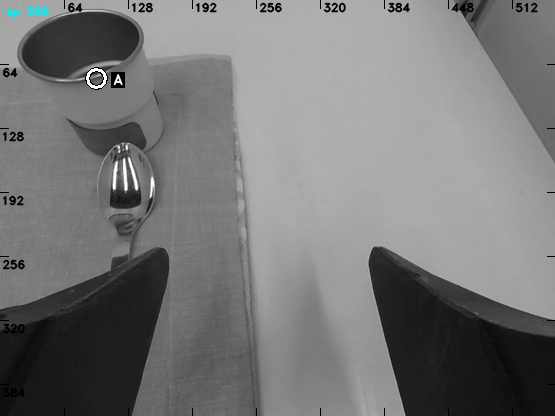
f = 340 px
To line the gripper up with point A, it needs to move 10.8 centimeters left.
